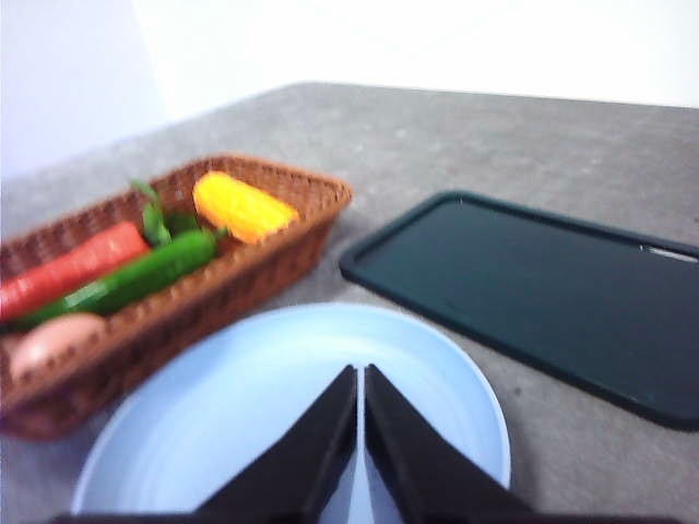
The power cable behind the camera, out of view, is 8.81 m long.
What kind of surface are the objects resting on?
They are resting on a flat, mottled grey surface.

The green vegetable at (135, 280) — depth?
34.8 cm, roughly.

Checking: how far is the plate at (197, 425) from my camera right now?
Roughly 27.4 cm.

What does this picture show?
A robot's dark gripper is over a light blue plate, with a brown woven basket of toy-like vegetables and an egg-like object on the left and a dark tray on the right, all on a grey surface.

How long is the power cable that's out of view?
8.81 m

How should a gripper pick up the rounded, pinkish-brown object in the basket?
Close on it gently around its sides, so that it isn't crushed or knocked away.

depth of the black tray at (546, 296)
Looks like 32.7 cm.

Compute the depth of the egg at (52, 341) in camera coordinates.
About 28.1 cm.

